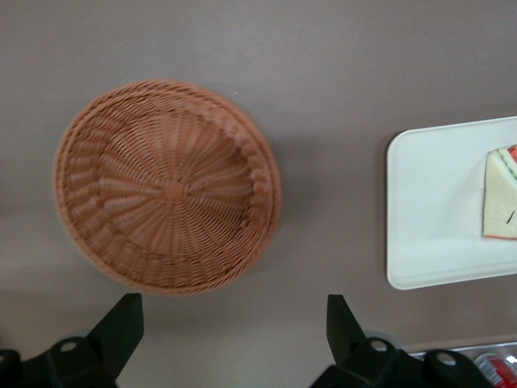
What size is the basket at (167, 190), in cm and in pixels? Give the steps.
True size: about 28.9 cm
Edge pixels: (54, 187), (280, 187)
Size in the image = 280 - 54 = 226 px
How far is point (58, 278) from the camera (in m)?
0.497
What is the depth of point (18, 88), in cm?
41.1
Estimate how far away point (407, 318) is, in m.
0.557
